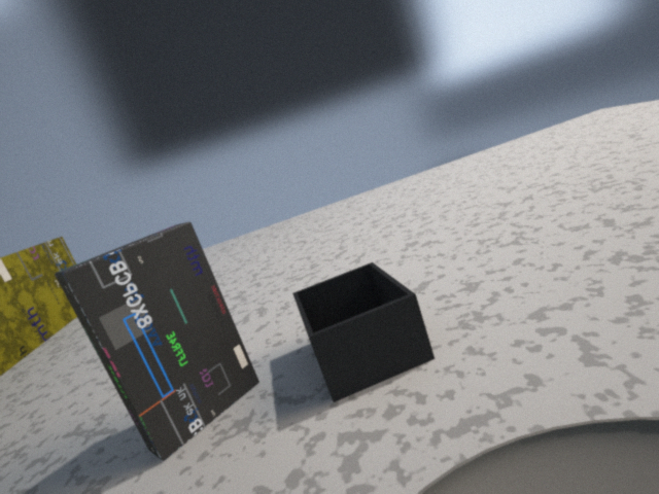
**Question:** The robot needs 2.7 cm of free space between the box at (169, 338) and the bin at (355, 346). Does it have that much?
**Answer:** yep

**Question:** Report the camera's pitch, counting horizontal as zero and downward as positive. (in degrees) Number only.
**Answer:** 14

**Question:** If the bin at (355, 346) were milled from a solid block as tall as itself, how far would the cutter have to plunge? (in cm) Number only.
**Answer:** 3.7

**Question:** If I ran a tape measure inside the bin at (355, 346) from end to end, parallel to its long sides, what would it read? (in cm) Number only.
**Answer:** 7.1

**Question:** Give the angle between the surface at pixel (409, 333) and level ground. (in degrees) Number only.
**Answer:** 90

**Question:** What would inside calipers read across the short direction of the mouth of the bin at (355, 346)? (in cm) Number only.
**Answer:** 5.5

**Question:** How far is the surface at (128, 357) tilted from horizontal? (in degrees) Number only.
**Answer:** 90

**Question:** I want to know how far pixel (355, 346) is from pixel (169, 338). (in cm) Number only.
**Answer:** 10.2

